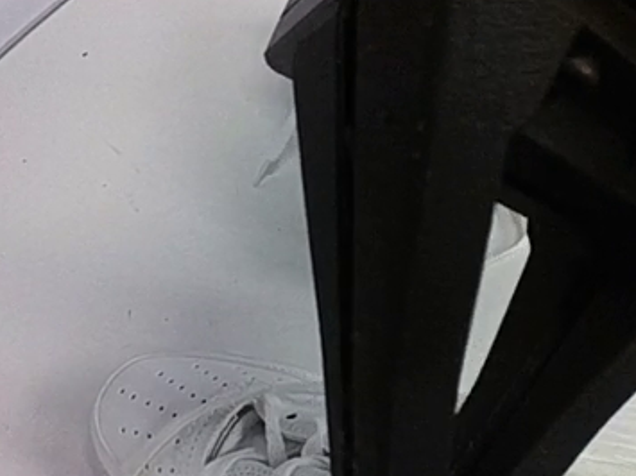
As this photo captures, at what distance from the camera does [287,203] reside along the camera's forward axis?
376mm

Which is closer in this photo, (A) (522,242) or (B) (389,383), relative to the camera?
(B) (389,383)

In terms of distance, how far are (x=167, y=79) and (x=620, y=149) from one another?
0.461 m

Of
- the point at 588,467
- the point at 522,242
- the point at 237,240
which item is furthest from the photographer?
the point at 237,240

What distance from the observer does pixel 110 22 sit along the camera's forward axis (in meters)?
0.570

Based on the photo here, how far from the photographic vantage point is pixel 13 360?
0.324 metres

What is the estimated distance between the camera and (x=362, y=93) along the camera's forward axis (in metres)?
0.065

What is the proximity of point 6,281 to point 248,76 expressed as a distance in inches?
9.41

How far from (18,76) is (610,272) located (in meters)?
0.583

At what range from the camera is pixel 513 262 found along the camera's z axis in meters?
0.327

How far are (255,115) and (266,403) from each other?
27.0 centimetres

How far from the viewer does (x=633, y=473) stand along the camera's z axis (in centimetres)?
16.2

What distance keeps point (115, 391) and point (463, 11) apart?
23.4cm

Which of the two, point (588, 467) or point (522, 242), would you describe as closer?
point (588, 467)

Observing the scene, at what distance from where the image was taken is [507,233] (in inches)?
13.33

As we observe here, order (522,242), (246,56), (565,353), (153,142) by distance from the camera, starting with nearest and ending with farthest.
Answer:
(565,353) → (522,242) → (153,142) → (246,56)

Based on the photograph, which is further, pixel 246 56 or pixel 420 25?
pixel 246 56

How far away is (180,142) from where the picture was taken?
1.405ft

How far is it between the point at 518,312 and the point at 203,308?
0.854 ft

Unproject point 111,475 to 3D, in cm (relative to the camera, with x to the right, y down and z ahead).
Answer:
(-8.8, 9.6, 23.2)

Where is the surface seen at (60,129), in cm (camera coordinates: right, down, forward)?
(-20.9, -8.8, 46.0)

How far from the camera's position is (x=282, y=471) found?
180mm

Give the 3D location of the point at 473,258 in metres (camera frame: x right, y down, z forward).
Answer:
(0.016, 0.002, 0.059)
